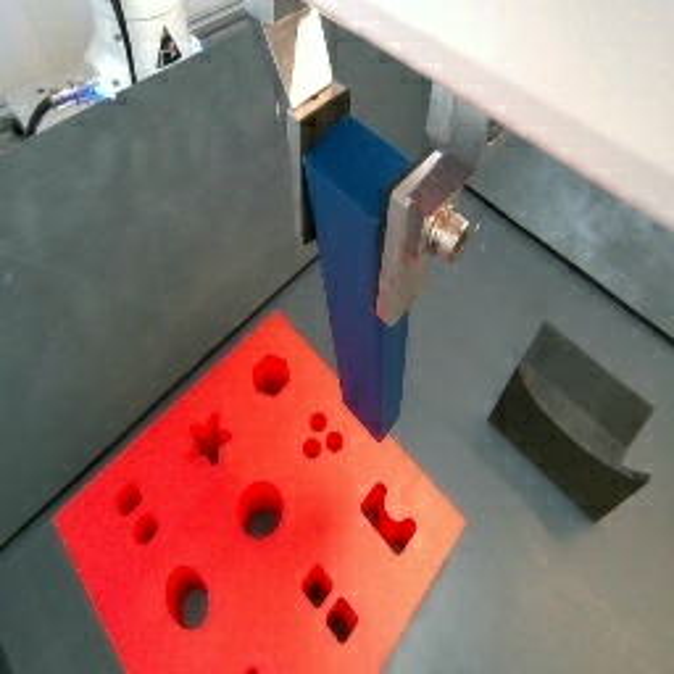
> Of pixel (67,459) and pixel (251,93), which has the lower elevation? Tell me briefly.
Of pixel (67,459) and pixel (251,93), pixel (67,459) is lower.
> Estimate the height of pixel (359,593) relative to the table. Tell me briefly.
Relative to the table, the height of pixel (359,593) is 4.9 cm.
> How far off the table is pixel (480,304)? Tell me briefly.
Pixel (480,304) is 0.0 cm above the table.
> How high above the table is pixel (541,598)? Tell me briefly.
Pixel (541,598) is 0.0 cm above the table.
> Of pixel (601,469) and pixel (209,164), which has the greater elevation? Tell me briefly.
Of pixel (601,469) and pixel (209,164), pixel (209,164) is higher.
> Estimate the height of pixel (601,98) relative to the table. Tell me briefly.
Pixel (601,98) is 34.2 cm above the table.
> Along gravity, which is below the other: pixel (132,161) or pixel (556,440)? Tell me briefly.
The one that's lower is pixel (556,440).
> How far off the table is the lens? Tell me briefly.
The camera is 37.2 cm above the table.
